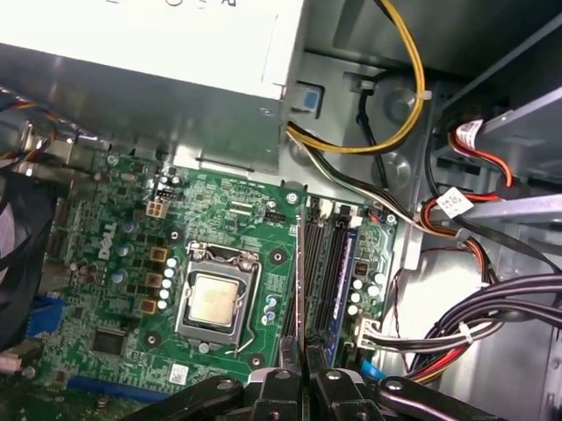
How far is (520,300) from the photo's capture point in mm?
182

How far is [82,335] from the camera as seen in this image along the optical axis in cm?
24.4

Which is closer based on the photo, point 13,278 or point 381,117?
point 13,278

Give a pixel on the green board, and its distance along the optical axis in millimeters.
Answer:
(113, 264), 247 millimeters

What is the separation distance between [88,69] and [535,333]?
0.336 m

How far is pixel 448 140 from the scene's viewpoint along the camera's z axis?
224mm

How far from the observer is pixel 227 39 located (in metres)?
0.111

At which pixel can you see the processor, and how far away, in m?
[215,297], 0.241 m

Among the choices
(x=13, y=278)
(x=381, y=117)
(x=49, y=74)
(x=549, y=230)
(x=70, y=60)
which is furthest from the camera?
(x=381, y=117)

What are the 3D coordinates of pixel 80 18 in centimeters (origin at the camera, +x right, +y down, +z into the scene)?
(-6.4, -6.3, 11.0)

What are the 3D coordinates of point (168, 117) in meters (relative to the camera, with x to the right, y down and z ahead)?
(-0.052, -0.046, 0.162)

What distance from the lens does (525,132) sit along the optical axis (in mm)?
184

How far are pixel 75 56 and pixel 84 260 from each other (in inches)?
6.85

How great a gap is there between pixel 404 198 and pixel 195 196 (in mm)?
156

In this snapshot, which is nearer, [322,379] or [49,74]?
[322,379]

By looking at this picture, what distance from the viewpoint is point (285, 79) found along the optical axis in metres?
0.111

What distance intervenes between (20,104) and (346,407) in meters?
0.208

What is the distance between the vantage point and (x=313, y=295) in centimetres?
24.2

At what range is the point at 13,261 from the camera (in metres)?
0.185
